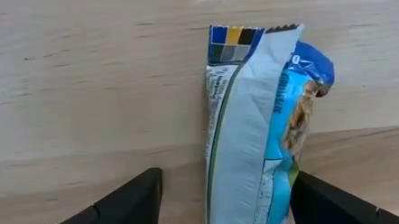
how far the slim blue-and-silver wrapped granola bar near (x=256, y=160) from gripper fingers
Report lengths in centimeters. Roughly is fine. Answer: 4 cm
